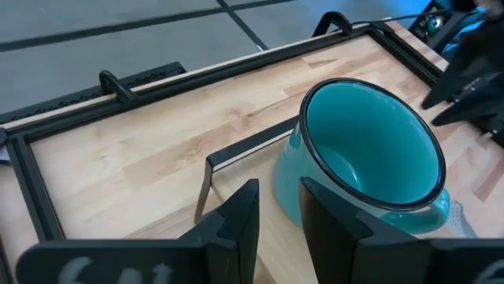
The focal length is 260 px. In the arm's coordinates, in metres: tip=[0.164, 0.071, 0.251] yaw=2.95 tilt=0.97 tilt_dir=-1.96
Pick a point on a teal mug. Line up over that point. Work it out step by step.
Teal mug: at (366, 154)
Spot straight below the gripper: (205, 273)
Gap right in the image ~ 0.124 m
Gap up in the image ~ 0.085 m
Image right, in the arm's axes = (cos(yaw), sin(yaw)) = (cos(2.95), sin(2.95)) = (-0.982, 0.190)
Image up, in the arm's axes = (-sin(yaw), cos(yaw)) = (-0.190, -0.982)
Move = gap right * image right + gap up * image up = 0.124 * (-0.982, 0.190) + 0.085 * (-0.190, -0.982) = (-0.138, -0.060) m
Goal = tip + move = (0.164, 0.071) + (-0.138, -0.060) = (0.026, 0.011) m
Length of the move = sqrt((-0.138)**2 + (-0.060)**2) = 0.150 m
Lined up already (within 0.02 m)? 0.150 >= 0.02, so no
